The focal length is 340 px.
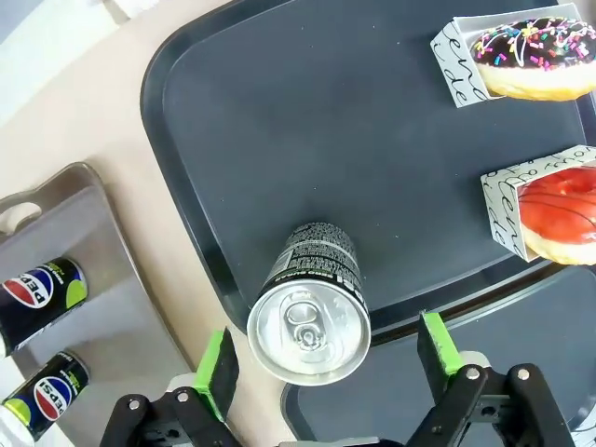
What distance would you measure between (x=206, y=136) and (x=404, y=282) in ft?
0.600

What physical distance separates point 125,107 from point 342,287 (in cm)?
20.0

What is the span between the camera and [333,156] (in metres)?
0.228

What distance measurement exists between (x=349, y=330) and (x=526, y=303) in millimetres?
223

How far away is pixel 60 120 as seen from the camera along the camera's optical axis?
8.68 inches

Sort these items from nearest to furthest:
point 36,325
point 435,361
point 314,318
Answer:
point 435,361 → point 314,318 → point 36,325

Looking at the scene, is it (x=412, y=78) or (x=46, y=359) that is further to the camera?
(x=46, y=359)

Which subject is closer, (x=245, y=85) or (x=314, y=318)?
(x=314, y=318)

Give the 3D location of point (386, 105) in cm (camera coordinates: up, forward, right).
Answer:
(8.8, 22.0, 6.7)

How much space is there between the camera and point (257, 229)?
0.239 m

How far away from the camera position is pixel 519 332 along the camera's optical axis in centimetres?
26.3

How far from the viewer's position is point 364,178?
0.761 ft

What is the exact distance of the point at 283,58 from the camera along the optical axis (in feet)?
0.693

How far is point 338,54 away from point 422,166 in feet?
0.327

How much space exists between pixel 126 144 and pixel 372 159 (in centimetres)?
18.0

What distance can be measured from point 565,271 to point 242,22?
1.154 ft

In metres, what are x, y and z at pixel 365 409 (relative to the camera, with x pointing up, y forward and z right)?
(-0.167, 0.282, 0.070)

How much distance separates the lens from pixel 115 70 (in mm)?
211

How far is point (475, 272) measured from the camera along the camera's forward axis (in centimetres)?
24.9

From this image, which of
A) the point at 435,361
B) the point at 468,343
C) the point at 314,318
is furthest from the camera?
the point at 468,343

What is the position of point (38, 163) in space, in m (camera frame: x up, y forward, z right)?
(0.058, 0.228, -0.216)

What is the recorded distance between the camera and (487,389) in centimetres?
8.5
